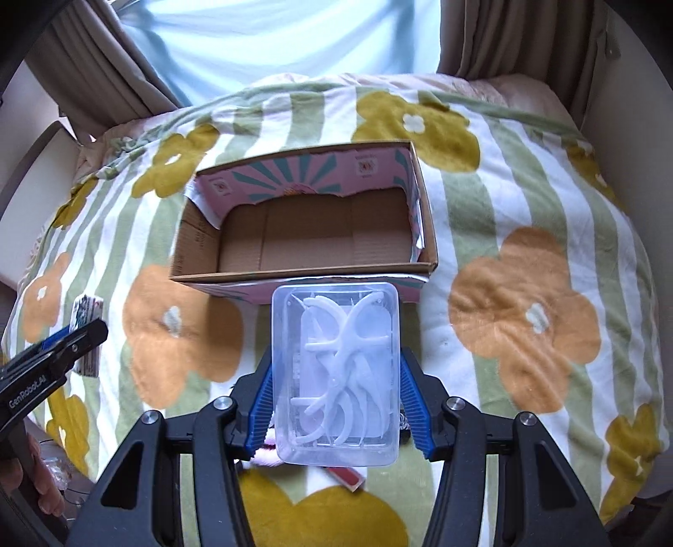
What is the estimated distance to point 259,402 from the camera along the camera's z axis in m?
0.08

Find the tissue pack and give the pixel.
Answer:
(86, 312)

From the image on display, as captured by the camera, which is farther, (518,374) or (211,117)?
(211,117)

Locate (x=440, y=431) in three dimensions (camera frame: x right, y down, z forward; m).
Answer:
(0.030, 0.042, 0.063)

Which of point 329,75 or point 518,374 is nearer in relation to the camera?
point 518,374

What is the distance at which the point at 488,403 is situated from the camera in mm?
250

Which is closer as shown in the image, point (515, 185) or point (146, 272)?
point (515, 185)

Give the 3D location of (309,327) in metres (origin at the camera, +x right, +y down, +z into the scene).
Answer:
(-0.013, 0.019, 0.117)

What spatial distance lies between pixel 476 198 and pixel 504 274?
11.9 centimetres

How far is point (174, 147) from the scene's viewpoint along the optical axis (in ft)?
1.70

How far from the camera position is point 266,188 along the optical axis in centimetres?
36.5

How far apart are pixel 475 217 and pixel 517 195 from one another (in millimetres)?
92

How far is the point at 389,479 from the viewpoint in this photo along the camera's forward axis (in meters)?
0.23

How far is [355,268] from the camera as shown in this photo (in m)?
0.24

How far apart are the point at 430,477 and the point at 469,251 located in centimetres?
30.0

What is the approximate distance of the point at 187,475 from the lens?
9.01 inches

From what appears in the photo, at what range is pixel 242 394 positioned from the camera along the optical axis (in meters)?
0.08

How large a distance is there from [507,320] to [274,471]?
14.16 inches
